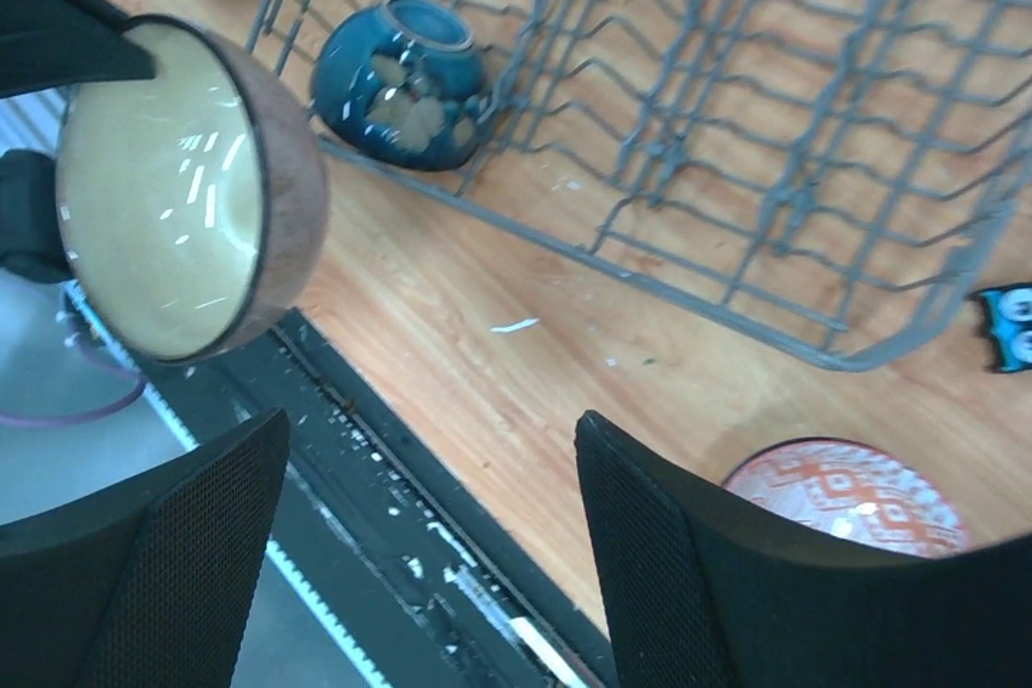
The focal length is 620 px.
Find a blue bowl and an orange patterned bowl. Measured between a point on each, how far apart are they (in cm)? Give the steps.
Blue bowl: pixel (399, 86), depth ~ 36.1 cm
Orange patterned bowl: pixel (829, 483), depth ~ 34.5 cm
Offset in the image plane ~ 33.5 cm
Depth offset = 36.1 - 34.5 = 1.6 cm
Total distance = sqrt(offset in the image plane**2 + depth offset**2) = sqrt(33.5**2 + 1.6**2) = 33.5 cm
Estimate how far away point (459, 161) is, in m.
0.41
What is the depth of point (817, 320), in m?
0.38
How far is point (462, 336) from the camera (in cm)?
45.7
